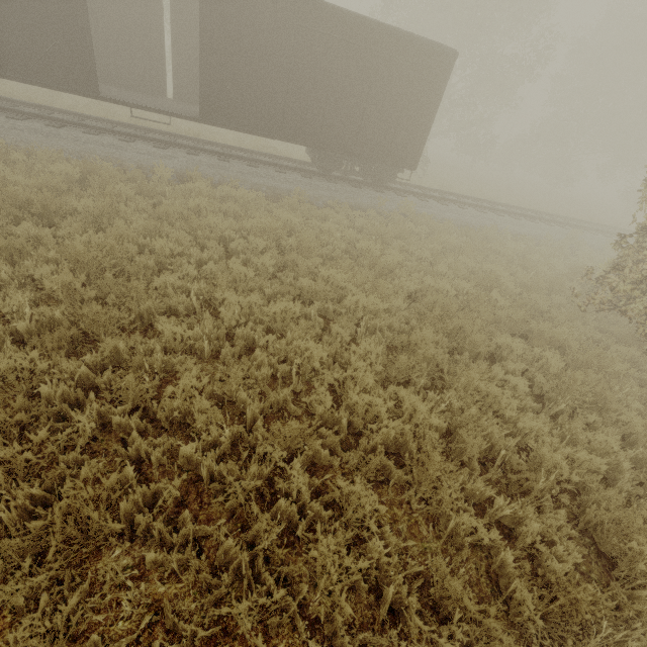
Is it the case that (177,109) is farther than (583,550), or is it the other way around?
(177,109)

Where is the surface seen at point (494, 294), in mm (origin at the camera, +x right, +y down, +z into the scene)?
(4186, -704, 7902)

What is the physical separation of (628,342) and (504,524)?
6.73 m

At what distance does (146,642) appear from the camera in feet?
7.94

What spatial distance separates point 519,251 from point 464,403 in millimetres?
9541

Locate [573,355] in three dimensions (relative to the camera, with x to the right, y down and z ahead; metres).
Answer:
(5.23, 0.67, 6.76)

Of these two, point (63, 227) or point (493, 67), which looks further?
point (493, 67)

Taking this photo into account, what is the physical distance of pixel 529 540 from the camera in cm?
338

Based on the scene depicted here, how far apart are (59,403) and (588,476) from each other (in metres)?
6.59

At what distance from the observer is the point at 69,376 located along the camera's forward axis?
3785 mm

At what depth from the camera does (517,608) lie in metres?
3.02

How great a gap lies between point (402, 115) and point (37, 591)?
45.4ft

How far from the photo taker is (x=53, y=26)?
854 cm

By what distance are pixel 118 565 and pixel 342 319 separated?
4355mm

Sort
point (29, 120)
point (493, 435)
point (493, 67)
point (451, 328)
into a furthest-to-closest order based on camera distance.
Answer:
point (493, 67)
point (29, 120)
point (451, 328)
point (493, 435)

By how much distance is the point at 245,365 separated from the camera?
434 cm

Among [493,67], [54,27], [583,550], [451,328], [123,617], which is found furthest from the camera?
[493,67]

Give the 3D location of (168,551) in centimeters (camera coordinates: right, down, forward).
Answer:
(-138, 203, 288)

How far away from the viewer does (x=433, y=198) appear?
14500 millimetres

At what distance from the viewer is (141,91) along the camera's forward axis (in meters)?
12.2

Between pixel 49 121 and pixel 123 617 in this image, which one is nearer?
pixel 123 617

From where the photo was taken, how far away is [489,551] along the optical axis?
352cm
